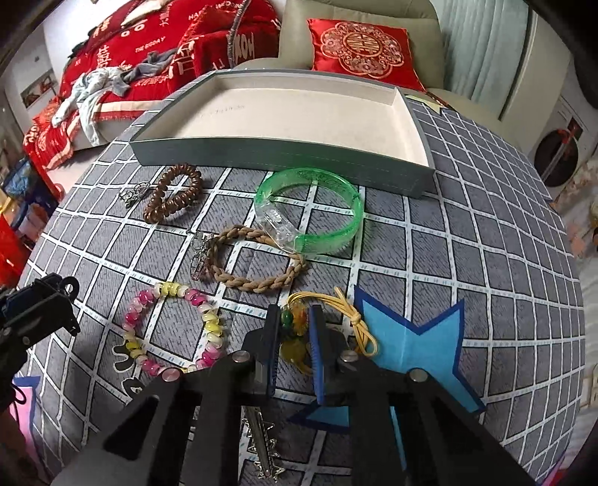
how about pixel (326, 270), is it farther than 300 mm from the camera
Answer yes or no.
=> No
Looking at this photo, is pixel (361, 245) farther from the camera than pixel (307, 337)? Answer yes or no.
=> Yes
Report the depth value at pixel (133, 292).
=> Around 134 mm
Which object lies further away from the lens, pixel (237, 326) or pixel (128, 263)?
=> Pixel (128, 263)
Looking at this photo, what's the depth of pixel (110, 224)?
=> Around 165 mm
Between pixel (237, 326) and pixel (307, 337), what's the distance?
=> Around 40 mm
